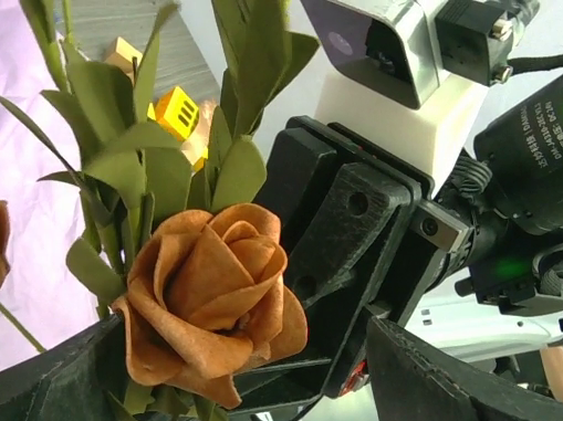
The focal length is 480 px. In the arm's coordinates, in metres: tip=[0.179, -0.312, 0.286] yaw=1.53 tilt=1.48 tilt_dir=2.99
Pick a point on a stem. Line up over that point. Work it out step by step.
Stem: at (10, 315)
Spot straight below the gripper: (246, 325)
Gap right in the picture ≈ 0.023 m, ignoring height (the point only appears left of the landing spot because of the viewpoint)
Gap up in the picture ≈ 0.092 m
Picture right, in the arm's axes = (cos(yaw), sin(yaw)) = (cos(1.53), sin(1.53)) = (0.041, 0.999)
Picture up, in the arm's axes = (-sin(yaw), cos(yaw)) = (-0.999, 0.041)
Move = gap right × picture right + gap up × picture up = 0.023 × (0.041, 0.999) + 0.092 × (-0.999, 0.041) = (-0.091, 0.027) m
Goal = tip + move = (0.179, -0.312) + (-0.091, 0.027) = (0.088, -0.285) m
Distance to move = √((-0.091)² + 0.027²) = 0.095 m
Lined up to begin with (within 0.02 m)? 0.095 ≥ 0.02, so no
